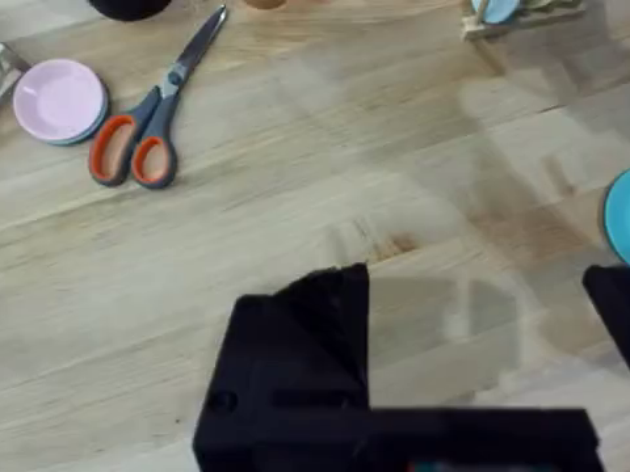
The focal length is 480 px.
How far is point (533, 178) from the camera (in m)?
0.47
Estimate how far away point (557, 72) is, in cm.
48.4
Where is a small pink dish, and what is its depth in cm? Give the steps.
Pixel: (59, 92)
Edges: (28, 131), (90, 69)
Size in pixels = √((90 - 28)² + (131 - 69)²) = 88 px
Actual size ≈ 8.0 cm
Depth = focal length × actual size / size in pixels = 480 × 8.0 / 88 = 43.6 cm
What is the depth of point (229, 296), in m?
0.43
